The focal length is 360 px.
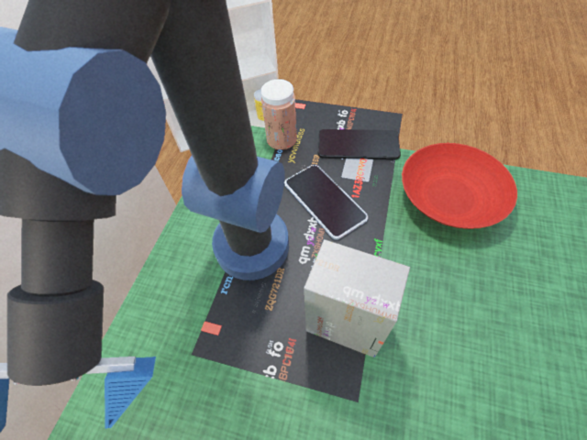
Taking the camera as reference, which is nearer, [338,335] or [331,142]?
[338,335]

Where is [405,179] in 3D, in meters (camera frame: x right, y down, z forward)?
(0.196, -0.071, 0.625)

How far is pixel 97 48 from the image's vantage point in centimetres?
21.2

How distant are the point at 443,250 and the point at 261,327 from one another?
1.028 feet

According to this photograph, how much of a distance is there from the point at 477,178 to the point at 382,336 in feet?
1.267

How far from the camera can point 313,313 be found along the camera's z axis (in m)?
0.441

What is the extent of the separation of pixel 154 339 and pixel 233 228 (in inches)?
8.07

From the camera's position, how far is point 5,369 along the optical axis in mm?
254

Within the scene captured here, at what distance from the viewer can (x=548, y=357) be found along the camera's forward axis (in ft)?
1.586

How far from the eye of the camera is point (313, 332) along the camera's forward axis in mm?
508

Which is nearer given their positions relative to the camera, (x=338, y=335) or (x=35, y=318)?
(x=35, y=318)

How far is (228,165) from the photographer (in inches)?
14.98

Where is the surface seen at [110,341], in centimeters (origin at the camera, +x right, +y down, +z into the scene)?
(-26.7, 17.7, 52.3)

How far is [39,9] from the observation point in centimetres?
20.3

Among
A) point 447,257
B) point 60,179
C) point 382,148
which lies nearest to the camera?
point 60,179

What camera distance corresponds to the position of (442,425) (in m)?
0.445

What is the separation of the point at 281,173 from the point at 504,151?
162.5cm

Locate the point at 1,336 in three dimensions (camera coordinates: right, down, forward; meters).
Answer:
(-0.534, 0.214, 0.655)

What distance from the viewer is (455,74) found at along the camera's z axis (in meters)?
2.045

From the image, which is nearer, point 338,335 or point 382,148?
point 338,335

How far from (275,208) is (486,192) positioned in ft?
1.283

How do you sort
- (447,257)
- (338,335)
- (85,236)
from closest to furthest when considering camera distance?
(85,236), (338,335), (447,257)

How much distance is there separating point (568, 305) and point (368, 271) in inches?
13.70
